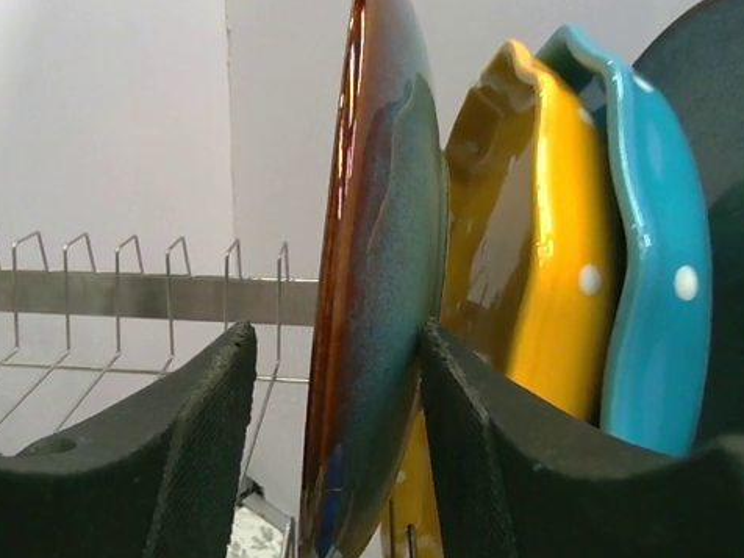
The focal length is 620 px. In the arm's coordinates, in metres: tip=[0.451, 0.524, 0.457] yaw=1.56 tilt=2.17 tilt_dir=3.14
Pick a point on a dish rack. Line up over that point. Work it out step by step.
Dish rack: at (77, 291)
Spot straight below the gripper: (335, 332)
Error right in the picture ≈ -0.152 m
Error up in the picture ≈ 0.197 m
Picture right, in the arm's axes = (cos(yaw), sin(yaw)) = (cos(1.56), sin(1.56)) = (0.011, 1.000)
Picture up, in the arm's axes = (-sin(yaw), cos(yaw)) = (-1.000, 0.011)
Move = error right · picture right + error up · picture up = -0.152 · (0.011, 1.000) + 0.197 · (-1.000, 0.011) = (-0.199, -0.150) m
Target = tip + move = (0.451, 0.524) + (-0.199, -0.150) = (0.252, 0.374) m
Distance to move = √((-0.199)² + (-0.150)²) = 0.249 m
Lined up before the move (within 0.02 m)? 0.249 ≥ 0.02, so no
